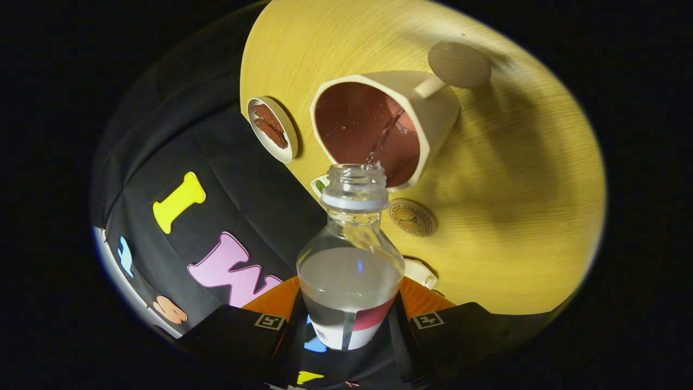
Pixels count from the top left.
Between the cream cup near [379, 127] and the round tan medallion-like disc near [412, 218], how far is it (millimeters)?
Approximately 186 mm
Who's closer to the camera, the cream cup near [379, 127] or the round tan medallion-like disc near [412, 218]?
The cream cup
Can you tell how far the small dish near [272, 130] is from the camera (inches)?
Approximately 14.1 in
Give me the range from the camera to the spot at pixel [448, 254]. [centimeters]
Approximately 29.2 cm
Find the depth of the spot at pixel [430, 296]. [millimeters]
Approximately 89 mm
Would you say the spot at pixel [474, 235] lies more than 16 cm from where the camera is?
Yes
